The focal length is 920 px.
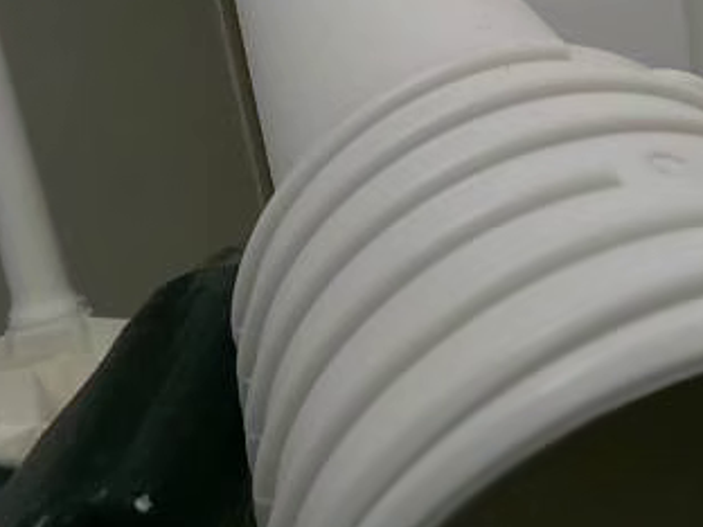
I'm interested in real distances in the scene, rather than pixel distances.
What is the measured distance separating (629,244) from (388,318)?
0.050 ft

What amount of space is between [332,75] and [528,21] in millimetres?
17

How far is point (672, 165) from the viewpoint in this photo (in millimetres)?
56

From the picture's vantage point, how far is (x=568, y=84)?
6.1cm

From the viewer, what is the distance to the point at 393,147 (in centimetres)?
6.1

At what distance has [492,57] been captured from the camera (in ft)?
0.21

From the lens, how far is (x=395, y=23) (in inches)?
2.85

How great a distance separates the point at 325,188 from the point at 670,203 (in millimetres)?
23

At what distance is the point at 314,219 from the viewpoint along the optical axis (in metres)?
0.06

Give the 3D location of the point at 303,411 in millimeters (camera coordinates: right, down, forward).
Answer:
(-3, 9, 59)

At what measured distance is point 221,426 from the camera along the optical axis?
0.07 m

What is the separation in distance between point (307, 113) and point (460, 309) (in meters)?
0.03

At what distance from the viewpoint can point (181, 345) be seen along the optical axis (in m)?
0.07

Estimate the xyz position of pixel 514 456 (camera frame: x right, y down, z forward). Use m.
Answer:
(0.009, 0.011, 0.052)

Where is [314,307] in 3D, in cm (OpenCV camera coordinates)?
(-0.2, 0.3, 6.0)

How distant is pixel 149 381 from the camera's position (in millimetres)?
68

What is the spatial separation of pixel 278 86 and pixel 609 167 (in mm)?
33
